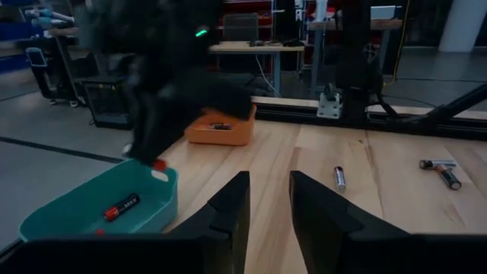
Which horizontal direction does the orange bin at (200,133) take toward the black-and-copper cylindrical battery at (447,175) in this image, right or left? right
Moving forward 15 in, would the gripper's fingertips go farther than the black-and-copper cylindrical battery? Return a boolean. true
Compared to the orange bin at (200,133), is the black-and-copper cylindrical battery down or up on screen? down
